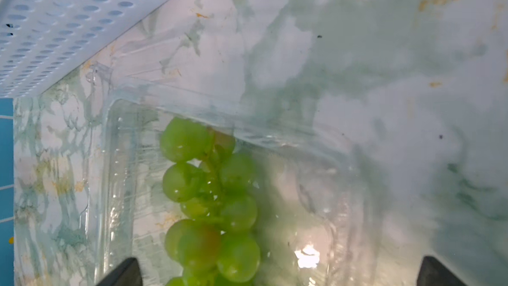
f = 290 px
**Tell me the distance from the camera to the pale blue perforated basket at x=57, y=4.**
17.7 centimeters

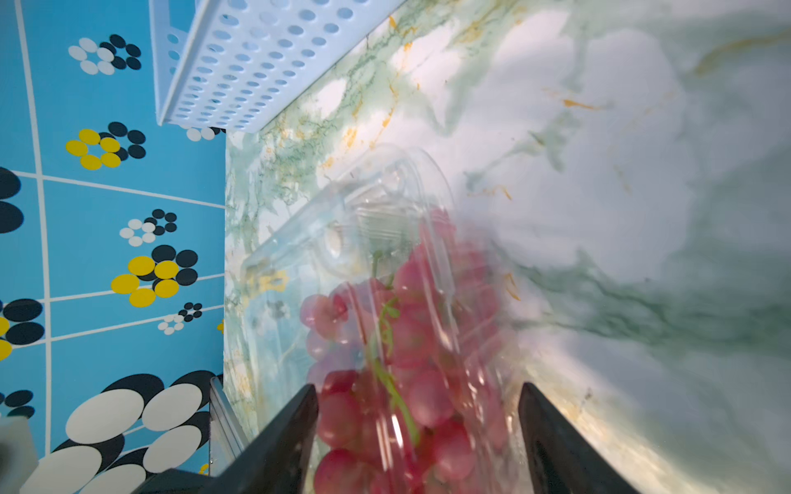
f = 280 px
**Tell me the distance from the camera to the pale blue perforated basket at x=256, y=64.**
19.3 centimeters

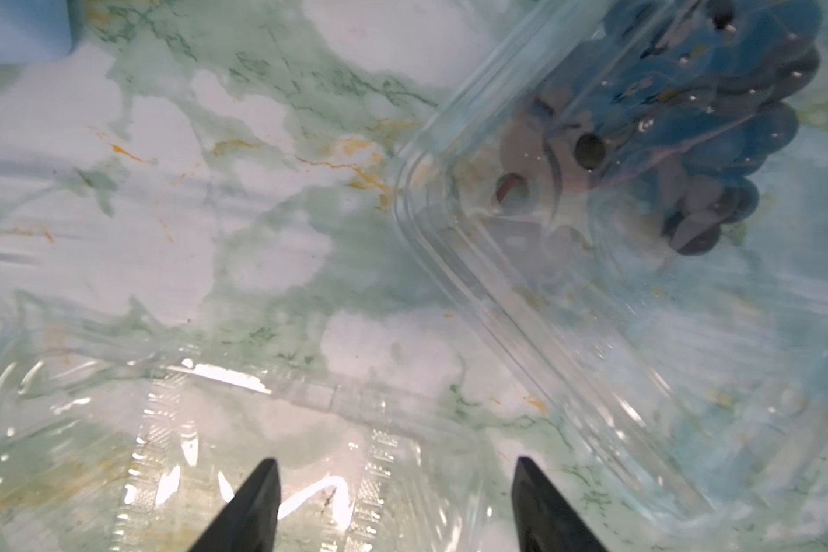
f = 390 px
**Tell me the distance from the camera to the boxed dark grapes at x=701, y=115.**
12.6 centimeters

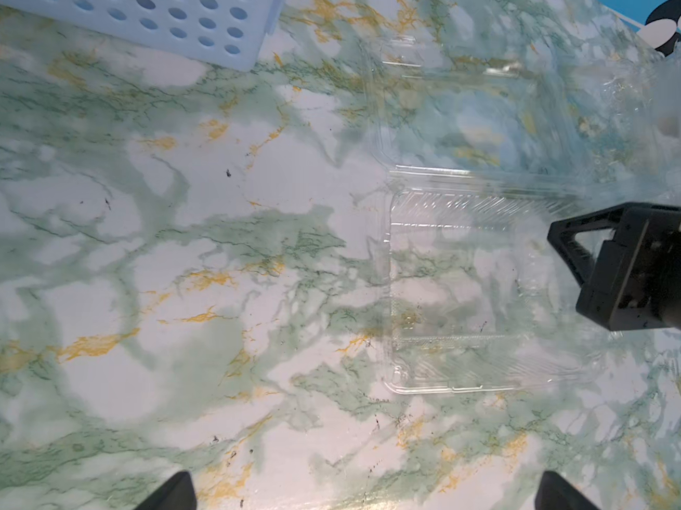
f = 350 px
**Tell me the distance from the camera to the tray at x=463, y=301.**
31.8 centimeters

